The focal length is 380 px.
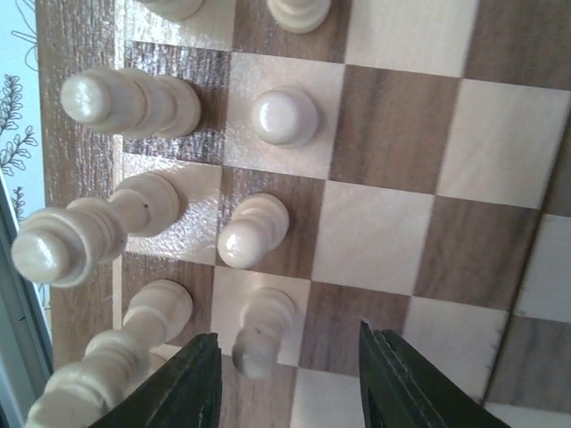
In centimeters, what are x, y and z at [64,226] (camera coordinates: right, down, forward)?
(-4.1, 0.2, 7.1)

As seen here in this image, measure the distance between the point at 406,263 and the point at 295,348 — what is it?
4.4 cm

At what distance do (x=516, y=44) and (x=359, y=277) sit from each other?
0.073 meters

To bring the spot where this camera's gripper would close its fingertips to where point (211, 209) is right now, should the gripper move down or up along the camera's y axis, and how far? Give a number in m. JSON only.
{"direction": "up", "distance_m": 0.036}

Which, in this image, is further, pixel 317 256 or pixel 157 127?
pixel 317 256

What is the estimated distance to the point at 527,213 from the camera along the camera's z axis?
0.103 m

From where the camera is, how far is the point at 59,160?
0.115 meters

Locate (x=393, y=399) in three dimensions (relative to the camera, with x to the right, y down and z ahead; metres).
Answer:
(0.021, 0.036, 0.074)

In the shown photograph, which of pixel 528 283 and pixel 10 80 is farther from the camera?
pixel 10 80

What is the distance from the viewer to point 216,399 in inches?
3.59

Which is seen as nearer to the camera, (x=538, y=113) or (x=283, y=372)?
(x=538, y=113)

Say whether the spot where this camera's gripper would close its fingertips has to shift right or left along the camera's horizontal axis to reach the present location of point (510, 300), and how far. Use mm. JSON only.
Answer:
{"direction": "right", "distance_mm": 62}

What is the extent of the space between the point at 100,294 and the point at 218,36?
3.46 inches

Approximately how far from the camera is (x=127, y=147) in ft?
0.367

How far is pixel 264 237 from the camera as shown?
3.57 inches

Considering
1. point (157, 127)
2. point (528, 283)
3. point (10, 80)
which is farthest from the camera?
point (10, 80)

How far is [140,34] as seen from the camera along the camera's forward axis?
10.4cm

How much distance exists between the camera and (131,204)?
0.095 metres

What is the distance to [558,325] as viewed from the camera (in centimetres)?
10.9

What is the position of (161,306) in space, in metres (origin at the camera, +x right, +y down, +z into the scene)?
(-0.035, 0.026, 0.109)

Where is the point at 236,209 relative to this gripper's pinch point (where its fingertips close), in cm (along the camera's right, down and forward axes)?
(-1.6, -3.6, 1.1)

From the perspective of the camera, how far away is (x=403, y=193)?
0.105 metres

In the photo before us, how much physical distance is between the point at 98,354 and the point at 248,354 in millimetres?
34

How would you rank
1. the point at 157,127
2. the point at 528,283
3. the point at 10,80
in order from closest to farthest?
the point at 157,127 < the point at 528,283 < the point at 10,80

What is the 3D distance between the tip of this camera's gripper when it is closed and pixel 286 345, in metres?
0.027

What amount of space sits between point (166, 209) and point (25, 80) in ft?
0.262

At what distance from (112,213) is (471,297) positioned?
9.9 cm
